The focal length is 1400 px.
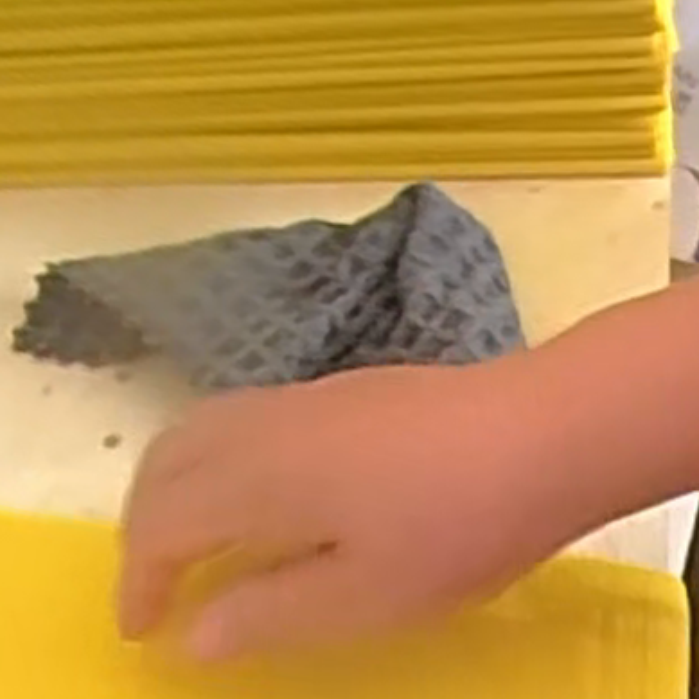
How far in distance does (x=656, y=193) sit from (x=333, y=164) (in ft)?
0.422

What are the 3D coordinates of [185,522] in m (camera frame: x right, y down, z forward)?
(-0.040, 0.043, 0.361)

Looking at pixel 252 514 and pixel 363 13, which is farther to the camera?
pixel 363 13

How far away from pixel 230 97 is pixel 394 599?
0.863 ft

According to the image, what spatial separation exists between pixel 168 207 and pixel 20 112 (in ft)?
0.224

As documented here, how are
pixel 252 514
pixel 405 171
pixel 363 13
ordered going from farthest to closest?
pixel 405 171, pixel 363 13, pixel 252 514

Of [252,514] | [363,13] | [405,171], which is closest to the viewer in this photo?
[252,514]

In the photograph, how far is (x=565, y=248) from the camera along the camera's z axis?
0.515 metres

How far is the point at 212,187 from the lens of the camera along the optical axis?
0.574 metres

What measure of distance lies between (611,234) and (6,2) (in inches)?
9.43

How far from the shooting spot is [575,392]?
0.334 meters

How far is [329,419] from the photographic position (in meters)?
0.352

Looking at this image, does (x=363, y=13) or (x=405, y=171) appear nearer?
(x=363, y=13)

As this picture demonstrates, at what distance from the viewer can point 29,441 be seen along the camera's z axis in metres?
0.491

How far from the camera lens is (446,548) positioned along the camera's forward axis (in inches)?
13.23

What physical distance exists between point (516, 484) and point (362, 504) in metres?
0.037

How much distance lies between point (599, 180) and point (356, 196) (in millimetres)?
98

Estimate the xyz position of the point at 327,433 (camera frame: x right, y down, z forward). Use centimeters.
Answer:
(-0.5, 2.0, 35.0)

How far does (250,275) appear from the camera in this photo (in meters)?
0.495

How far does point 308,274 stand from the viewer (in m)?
0.498

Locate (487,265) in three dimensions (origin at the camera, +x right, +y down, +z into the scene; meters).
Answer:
(0.049, -0.030, 0.491)

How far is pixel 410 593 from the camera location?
1.106 feet
